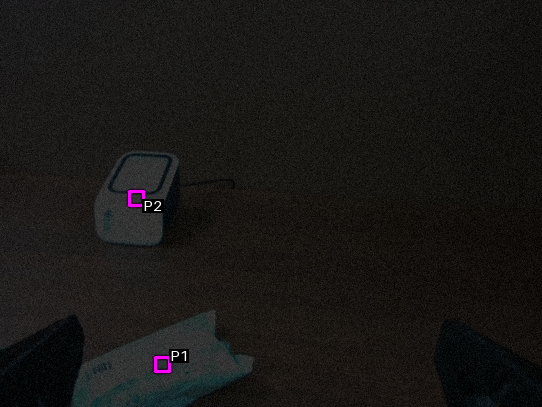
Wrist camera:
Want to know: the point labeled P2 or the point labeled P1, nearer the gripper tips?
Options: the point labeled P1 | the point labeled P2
the point labeled P1
